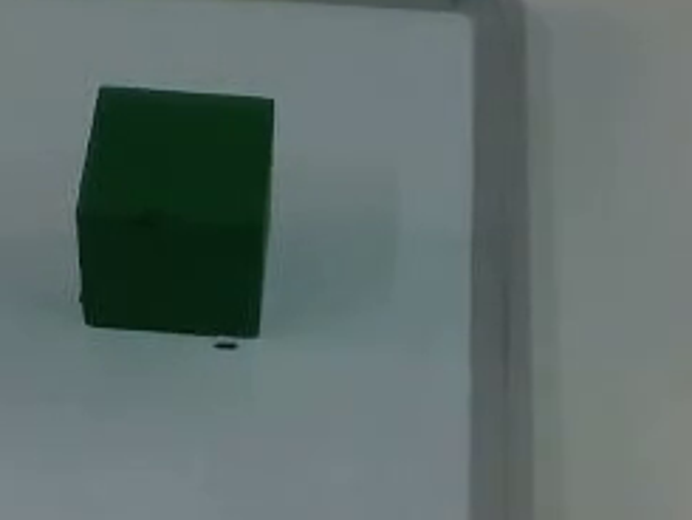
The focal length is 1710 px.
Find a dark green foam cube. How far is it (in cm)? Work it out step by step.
Location: (176, 182)
Opposite edges: (164, 328), (182, 95)
Apparent span = √((182 − 164)² + (328 − 95)²) = 234 px
Real span ≈ 6.6 cm
Distance from the camera = focal length × real span ÷ apparent span = 1710 × 6.6 ÷ 234 = 48.2 cm
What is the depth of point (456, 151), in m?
0.540
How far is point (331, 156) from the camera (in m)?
0.538
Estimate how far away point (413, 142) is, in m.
0.543
